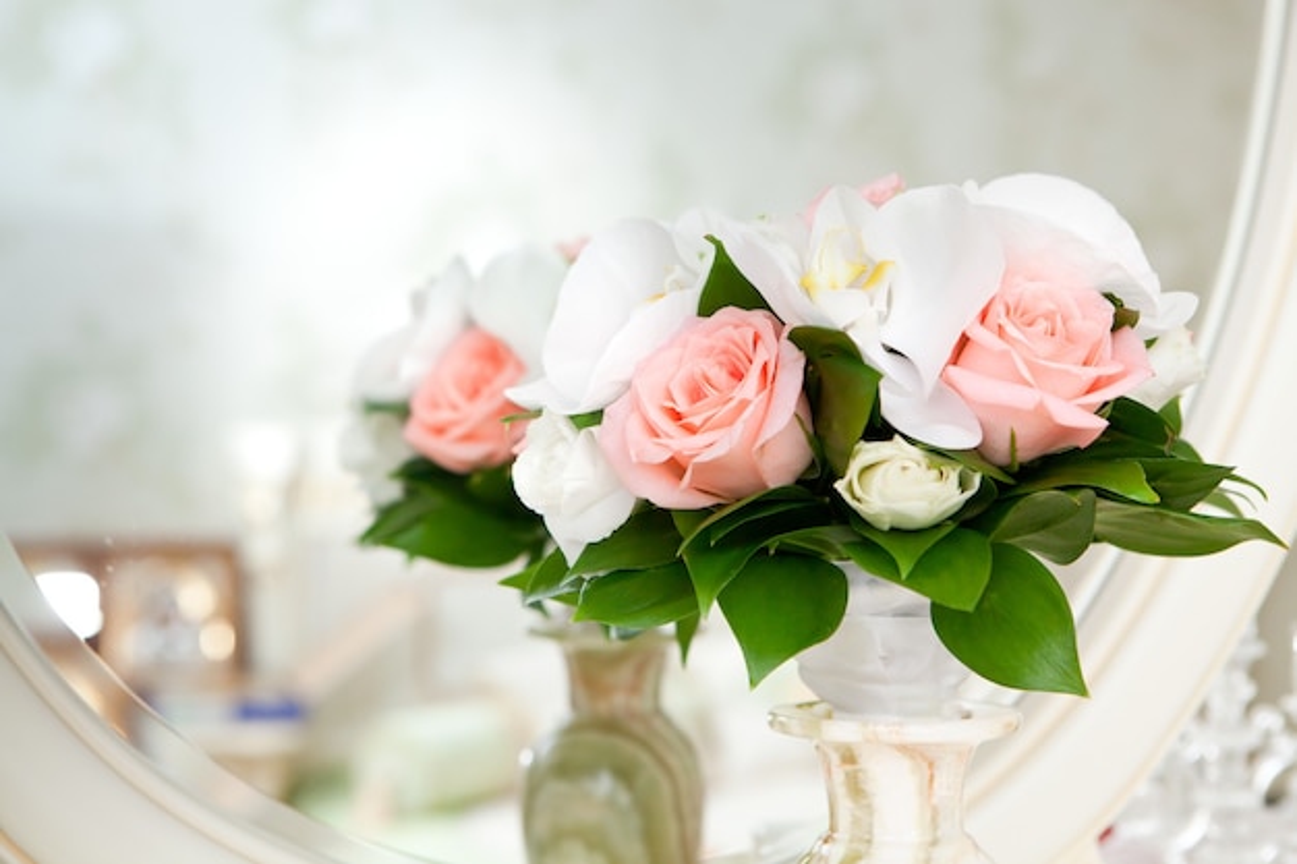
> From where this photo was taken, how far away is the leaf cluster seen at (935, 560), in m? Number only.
0.715
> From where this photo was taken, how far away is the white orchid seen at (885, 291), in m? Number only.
0.732
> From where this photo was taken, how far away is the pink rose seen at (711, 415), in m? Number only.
0.719
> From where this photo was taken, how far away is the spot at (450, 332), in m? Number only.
1.033
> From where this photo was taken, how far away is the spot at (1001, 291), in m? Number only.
0.731
